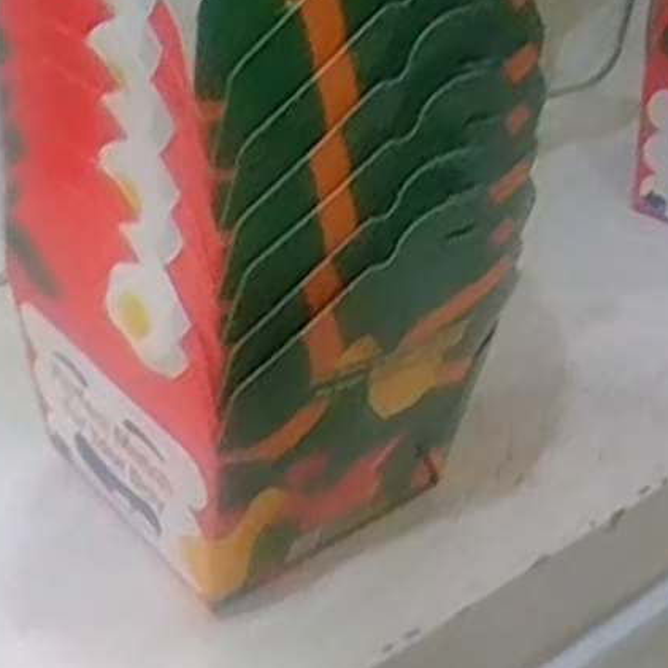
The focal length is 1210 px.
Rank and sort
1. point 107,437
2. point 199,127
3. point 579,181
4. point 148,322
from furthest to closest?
point 579,181
point 107,437
point 148,322
point 199,127

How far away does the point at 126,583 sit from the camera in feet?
1.131

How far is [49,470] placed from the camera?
14.66 inches

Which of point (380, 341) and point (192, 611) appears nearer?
point (380, 341)

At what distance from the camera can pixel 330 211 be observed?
10.48 inches

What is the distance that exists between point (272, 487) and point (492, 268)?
0.079 meters

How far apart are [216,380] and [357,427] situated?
54 millimetres

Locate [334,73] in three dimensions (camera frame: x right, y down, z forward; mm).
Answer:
(0, -54, 253)

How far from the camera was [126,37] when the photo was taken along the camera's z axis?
0.819ft

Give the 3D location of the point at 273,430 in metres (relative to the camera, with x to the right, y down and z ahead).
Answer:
(-0.015, 0.024, 0.295)

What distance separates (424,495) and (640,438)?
9.4 cm

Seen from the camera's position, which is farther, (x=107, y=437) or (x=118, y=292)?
(x=107, y=437)

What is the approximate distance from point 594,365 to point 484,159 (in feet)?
0.601

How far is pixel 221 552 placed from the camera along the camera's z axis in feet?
1.034

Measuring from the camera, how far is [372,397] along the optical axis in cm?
31.0

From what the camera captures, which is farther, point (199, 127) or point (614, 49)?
point (614, 49)

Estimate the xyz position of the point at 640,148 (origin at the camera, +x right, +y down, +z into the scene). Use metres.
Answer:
(0.132, -0.080, 0.528)

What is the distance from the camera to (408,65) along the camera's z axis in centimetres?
25.6

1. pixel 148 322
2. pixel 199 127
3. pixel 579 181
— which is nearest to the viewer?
pixel 199 127

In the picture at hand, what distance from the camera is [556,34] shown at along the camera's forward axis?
0.587 meters

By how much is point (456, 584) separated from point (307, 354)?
111 millimetres

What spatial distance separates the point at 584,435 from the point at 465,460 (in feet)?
0.168

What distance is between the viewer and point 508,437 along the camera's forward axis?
41.1cm
